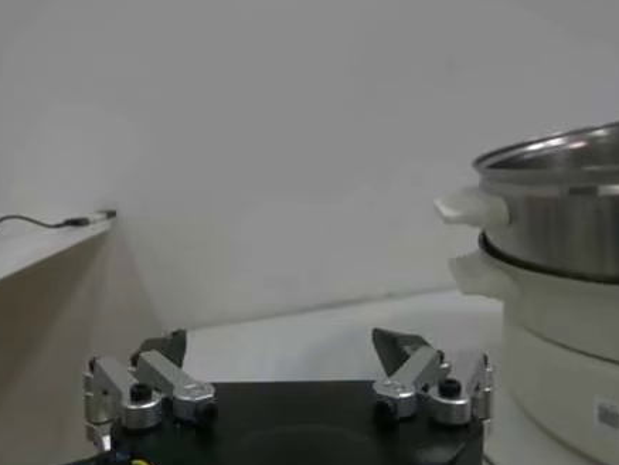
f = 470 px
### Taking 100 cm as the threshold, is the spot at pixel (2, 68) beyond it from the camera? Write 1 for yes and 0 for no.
0

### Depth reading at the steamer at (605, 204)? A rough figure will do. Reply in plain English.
I'd say 30 cm.

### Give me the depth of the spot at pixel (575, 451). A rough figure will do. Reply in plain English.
About 37 cm.

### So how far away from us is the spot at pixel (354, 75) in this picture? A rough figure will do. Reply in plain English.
I'd estimate 68 cm.

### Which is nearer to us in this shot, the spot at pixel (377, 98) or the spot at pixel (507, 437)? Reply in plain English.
The spot at pixel (507, 437) is closest.

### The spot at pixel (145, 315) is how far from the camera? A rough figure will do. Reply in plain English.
Approximately 77 cm.

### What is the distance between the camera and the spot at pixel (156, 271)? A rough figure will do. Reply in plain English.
Maybe 75 cm.

